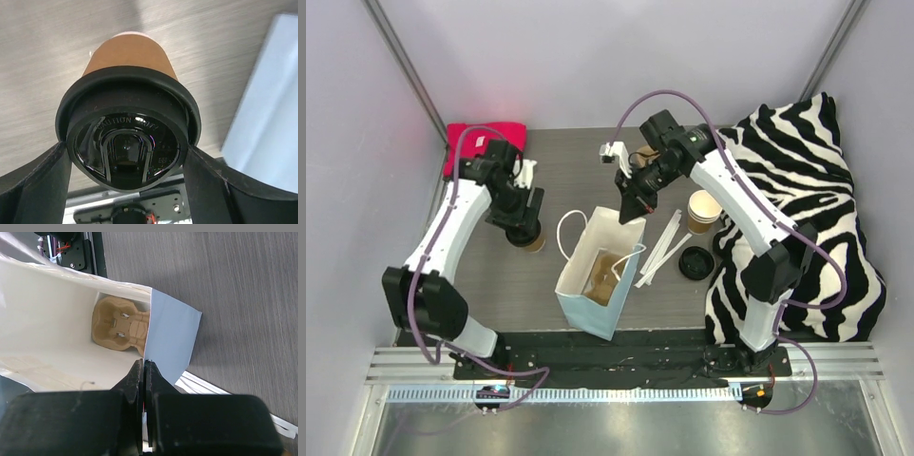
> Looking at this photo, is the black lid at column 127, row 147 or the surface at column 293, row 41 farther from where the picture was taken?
surface at column 293, row 41
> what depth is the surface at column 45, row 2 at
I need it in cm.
24.0
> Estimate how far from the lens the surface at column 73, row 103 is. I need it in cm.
13.0
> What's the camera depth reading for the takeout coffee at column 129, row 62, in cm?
13.5
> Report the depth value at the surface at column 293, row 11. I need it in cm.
27.7
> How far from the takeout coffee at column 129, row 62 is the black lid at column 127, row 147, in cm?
4.9
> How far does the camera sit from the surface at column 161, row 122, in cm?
12.5
